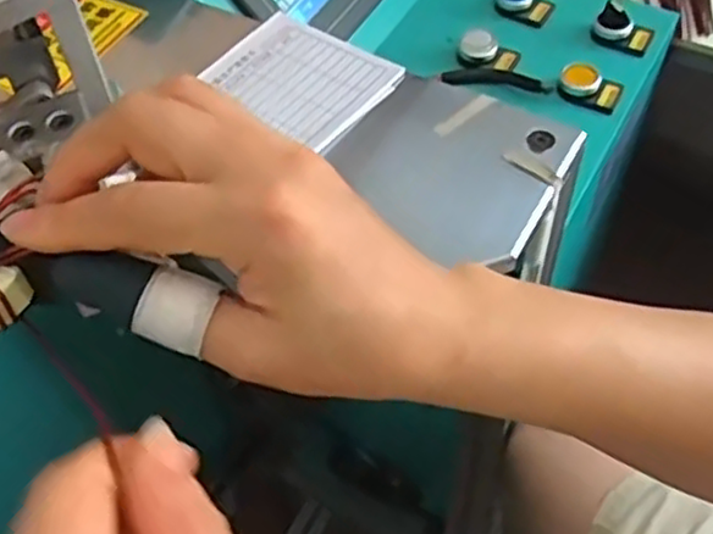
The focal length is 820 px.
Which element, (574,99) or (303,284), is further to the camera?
(574,99)

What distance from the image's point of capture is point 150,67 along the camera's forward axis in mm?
702

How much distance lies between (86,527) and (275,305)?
0.081 m

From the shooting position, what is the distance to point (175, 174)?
23.8cm

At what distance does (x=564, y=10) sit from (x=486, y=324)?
1.515ft

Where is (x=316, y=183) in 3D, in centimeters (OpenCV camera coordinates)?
(-1.2, -2.5, 24.0)

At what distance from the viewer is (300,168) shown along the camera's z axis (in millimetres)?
237

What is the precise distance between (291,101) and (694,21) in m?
0.395

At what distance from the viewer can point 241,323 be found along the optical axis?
23.9cm

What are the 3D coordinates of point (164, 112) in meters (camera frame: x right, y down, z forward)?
(-0.056, -0.045, 0.236)

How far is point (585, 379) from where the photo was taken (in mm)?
274

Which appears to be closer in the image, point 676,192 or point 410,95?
point 410,95

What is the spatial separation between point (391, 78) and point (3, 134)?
23.1 cm

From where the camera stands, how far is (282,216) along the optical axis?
222mm

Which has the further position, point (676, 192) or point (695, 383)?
point (676, 192)

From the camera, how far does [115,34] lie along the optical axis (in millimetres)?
523

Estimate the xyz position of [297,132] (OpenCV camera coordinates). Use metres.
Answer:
(-0.033, -0.075, 0.453)

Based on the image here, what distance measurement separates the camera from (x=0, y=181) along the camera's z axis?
0.310m

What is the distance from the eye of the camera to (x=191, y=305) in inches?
9.39

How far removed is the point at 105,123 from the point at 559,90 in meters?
0.433

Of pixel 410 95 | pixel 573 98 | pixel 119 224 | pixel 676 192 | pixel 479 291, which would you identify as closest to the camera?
pixel 119 224

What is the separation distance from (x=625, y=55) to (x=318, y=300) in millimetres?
474

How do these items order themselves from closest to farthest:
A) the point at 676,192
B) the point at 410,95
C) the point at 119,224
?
the point at 119,224 → the point at 410,95 → the point at 676,192
